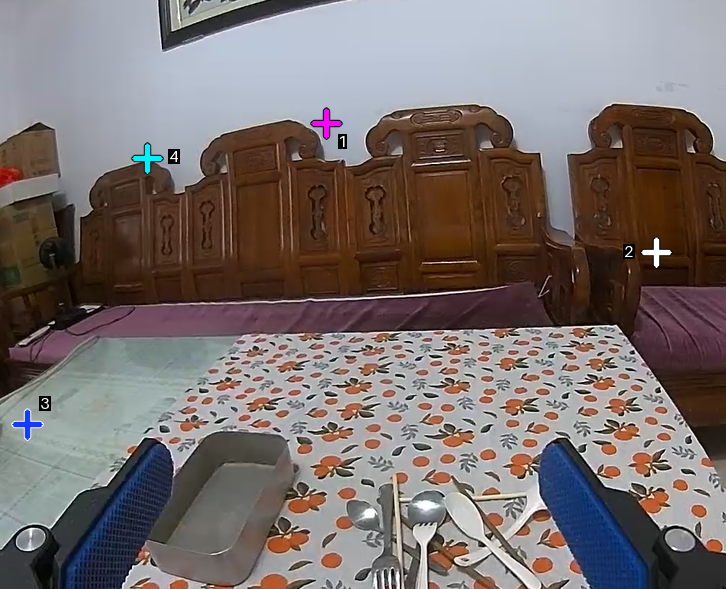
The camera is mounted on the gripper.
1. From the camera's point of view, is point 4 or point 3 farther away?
The farther one is point 4.
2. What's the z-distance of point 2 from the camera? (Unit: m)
Somewhere near 1.36 meters.
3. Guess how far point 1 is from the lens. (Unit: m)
Its depth is about 1.62 meters.
